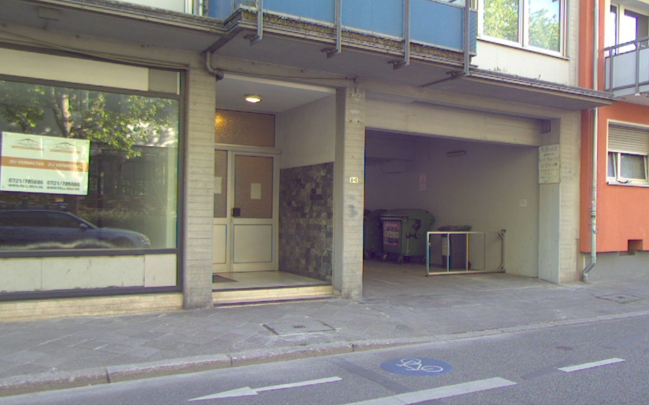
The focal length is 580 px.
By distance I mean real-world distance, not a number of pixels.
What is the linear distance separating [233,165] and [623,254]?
9072 millimetres

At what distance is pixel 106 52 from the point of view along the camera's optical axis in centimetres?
777

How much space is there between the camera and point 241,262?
11.2 m

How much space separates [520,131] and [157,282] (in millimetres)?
8141

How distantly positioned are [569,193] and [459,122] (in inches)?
117

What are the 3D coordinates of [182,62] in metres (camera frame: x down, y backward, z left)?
(-1.91, -8.23, 2.01)

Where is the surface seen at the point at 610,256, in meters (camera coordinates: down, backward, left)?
(1.19, -12.89, -6.52)

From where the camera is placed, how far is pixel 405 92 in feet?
33.2

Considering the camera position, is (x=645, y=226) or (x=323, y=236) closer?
(x=323, y=236)

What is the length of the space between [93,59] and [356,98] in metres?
4.03

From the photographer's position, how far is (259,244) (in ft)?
37.6

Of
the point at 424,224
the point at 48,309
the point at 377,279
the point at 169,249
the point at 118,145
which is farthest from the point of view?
the point at 424,224

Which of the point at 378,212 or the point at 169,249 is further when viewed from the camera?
the point at 378,212

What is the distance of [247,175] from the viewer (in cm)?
1134

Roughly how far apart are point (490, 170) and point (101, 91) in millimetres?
9201

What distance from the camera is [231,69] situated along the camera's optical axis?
8615mm

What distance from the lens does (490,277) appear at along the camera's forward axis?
37.9ft

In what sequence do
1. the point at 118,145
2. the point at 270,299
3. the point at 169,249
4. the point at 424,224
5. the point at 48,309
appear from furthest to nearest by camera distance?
the point at 424,224 > the point at 118,145 > the point at 270,299 > the point at 169,249 > the point at 48,309

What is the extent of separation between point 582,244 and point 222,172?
7.67 metres

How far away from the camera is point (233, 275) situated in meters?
11.1

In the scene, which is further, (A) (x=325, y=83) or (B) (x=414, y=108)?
(B) (x=414, y=108)

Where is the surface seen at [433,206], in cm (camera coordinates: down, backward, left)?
(10, -1570, -299)

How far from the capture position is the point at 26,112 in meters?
12.7
